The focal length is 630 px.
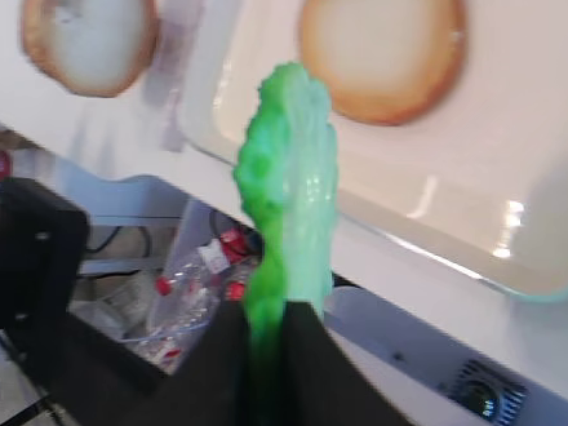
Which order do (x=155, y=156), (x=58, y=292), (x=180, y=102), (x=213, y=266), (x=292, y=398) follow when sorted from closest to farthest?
(x=292, y=398)
(x=180, y=102)
(x=155, y=156)
(x=58, y=292)
(x=213, y=266)

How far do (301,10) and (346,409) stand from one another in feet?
1.047

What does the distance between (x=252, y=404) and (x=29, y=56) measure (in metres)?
0.331

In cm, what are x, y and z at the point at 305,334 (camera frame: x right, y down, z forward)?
(0.3, 2.0, 10.1)

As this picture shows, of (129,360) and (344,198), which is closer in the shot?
(344,198)

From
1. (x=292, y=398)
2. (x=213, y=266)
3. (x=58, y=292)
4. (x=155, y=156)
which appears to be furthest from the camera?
(x=213, y=266)

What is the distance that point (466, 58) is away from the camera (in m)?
0.323

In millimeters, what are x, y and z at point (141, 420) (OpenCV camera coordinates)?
(-17, 25, 77)

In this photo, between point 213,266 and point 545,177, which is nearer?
point 545,177

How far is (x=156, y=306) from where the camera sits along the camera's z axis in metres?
1.211

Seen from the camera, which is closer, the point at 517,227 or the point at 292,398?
the point at 292,398

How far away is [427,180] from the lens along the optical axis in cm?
33.4

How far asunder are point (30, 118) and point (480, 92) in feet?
1.232

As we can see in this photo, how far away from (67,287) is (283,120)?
0.437m

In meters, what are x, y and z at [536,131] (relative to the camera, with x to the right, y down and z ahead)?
(0.120, -0.039, 0.304)

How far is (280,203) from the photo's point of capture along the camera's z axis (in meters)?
0.117

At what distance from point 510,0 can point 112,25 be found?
9.65 inches

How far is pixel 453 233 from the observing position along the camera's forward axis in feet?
1.066

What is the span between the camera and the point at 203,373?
89 millimetres

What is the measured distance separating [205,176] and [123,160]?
81 mm

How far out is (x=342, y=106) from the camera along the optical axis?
1.133 ft

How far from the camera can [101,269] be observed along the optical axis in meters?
1.326

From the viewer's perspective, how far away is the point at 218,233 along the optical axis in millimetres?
1159
